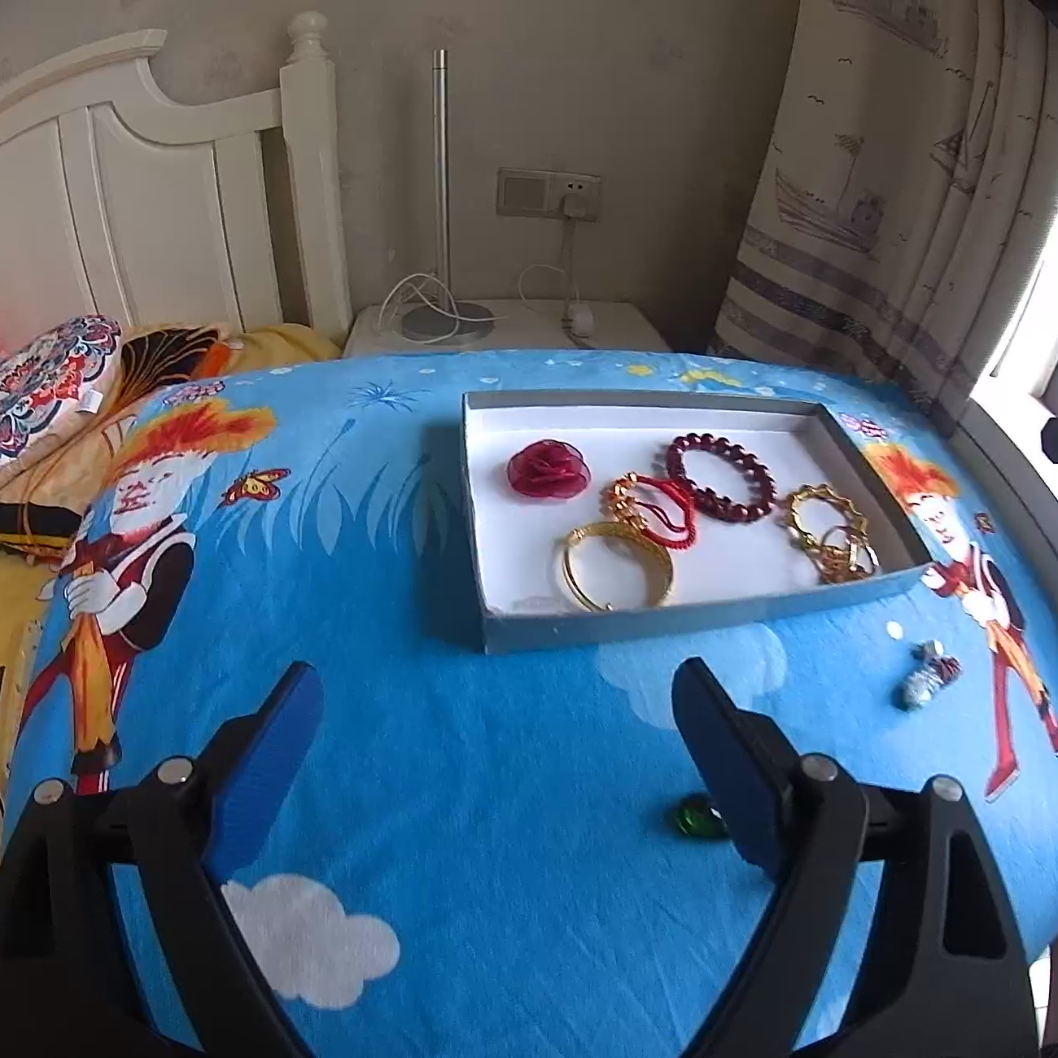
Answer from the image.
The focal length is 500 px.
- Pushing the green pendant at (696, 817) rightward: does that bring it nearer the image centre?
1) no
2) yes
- 1) no
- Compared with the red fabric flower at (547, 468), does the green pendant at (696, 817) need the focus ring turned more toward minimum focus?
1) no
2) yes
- 2) yes
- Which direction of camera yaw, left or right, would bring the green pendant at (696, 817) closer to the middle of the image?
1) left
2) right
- 2) right
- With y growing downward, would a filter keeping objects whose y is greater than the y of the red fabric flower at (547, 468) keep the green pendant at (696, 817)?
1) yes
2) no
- 1) yes
